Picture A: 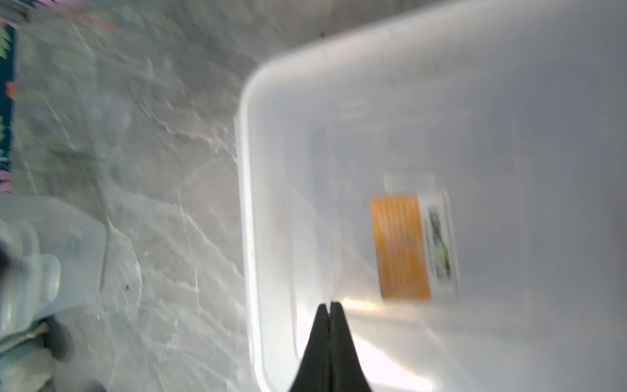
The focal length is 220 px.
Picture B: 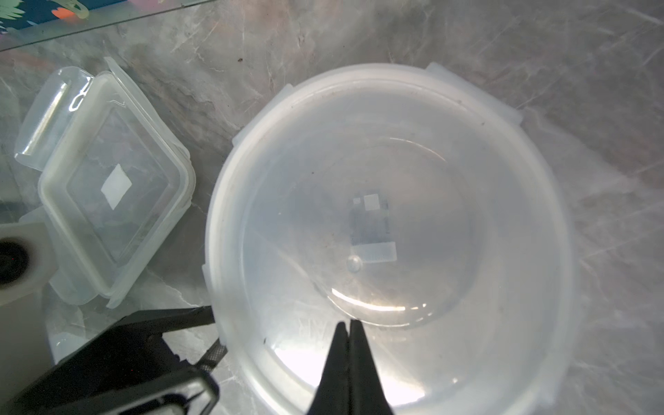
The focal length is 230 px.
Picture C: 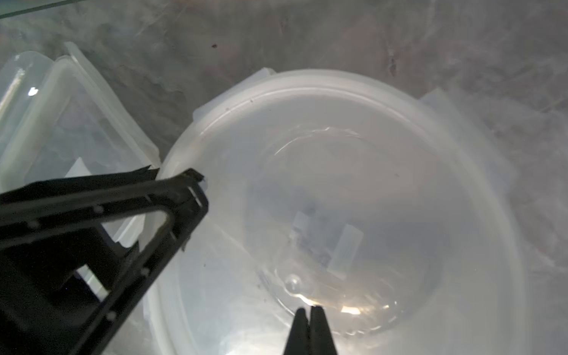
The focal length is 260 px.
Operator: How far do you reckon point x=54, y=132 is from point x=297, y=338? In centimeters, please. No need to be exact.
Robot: roughly 33 centimetres
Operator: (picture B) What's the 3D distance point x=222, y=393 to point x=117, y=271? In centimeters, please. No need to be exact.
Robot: About 17 centimetres apart.
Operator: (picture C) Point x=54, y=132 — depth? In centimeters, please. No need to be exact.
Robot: About 28 centimetres.
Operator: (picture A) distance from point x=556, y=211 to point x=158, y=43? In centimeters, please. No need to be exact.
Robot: Somewhere around 41 centimetres.
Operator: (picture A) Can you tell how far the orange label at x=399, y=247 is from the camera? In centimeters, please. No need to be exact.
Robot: The depth is 17 centimetres.
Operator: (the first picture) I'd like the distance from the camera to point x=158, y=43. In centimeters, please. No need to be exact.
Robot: 26 centimetres, roughly.
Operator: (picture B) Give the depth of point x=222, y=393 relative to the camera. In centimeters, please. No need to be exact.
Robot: Roughly 22 centimetres from the viewpoint.
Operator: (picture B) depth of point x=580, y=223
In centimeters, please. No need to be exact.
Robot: Roughly 15 centimetres from the viewpoint.
